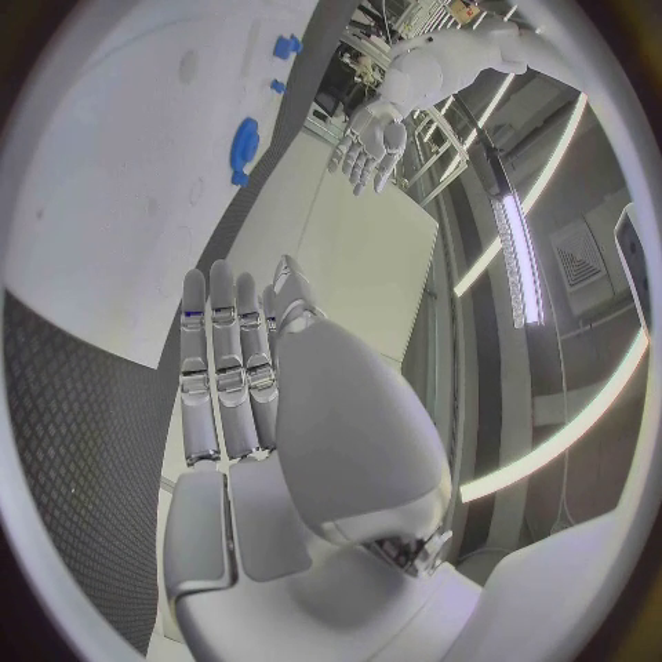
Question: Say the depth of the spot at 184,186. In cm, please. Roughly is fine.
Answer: 12cm

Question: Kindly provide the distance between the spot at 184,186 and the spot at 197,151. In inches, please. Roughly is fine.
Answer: 1in

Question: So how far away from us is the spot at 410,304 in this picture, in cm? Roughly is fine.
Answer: 126cm

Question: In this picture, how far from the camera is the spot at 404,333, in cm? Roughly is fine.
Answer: 131cm

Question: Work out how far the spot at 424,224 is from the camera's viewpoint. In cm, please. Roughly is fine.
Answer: 112cm

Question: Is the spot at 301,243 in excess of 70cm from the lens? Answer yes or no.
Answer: Yes

